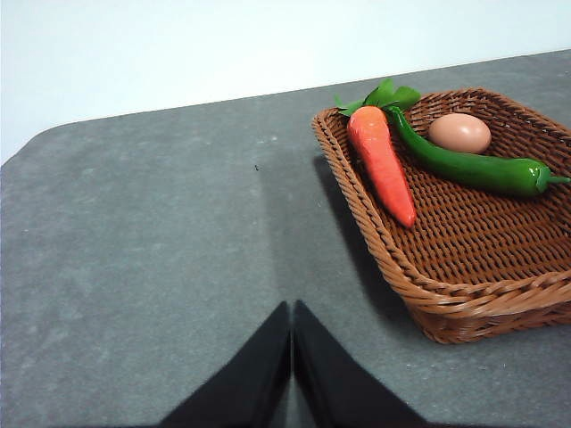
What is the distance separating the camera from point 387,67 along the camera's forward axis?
2.381 ft

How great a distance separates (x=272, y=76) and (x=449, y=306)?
591 millimetres

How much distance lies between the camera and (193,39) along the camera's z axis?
2.127 feet

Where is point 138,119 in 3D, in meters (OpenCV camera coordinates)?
(-0.257, -0.160, 0.680)

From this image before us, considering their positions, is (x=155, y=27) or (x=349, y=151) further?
(x=155, y=27)

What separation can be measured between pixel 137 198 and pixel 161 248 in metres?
0.11

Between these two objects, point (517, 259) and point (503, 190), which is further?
point (503, 190)

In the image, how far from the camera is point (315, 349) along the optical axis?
0.09 metres

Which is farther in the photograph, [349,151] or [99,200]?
[99,200]

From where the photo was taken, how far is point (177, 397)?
23.7 centimetres

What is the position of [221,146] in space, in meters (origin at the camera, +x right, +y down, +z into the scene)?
(-0.095, -0.091, 0.543)

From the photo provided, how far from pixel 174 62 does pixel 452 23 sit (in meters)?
0.48

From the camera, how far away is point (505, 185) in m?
0.34

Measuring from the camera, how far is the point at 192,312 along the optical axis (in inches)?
11.51

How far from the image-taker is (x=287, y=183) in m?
0.44

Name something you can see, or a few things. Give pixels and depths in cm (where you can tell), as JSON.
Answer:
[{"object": "red-orange carrot", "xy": [383, 161], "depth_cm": 35.5}, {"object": "green pepper", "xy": [467, 167], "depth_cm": 35.9}, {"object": "tan egg", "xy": [459, 132], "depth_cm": 39.4}, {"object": "basket", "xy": [464, 284]}]

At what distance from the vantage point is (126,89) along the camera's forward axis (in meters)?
0.67

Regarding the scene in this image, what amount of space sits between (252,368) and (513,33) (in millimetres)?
838
